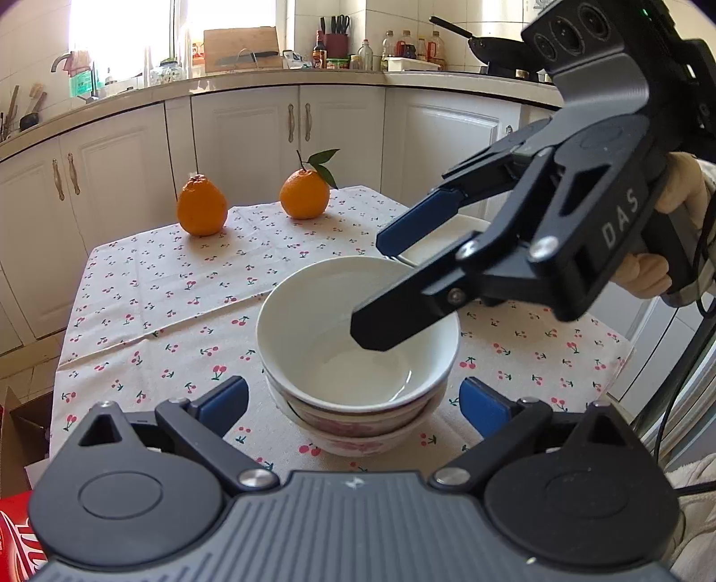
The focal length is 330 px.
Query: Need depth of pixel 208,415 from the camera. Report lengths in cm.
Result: 10.1 centimetres
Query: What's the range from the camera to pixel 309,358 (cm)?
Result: 19.1 centimetres
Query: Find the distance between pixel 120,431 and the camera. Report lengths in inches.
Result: 2.7 inches
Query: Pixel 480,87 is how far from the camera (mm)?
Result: 765 millimetres
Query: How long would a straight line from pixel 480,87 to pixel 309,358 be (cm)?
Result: 94.8 centimetres
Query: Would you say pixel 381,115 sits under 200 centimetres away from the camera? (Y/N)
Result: Y
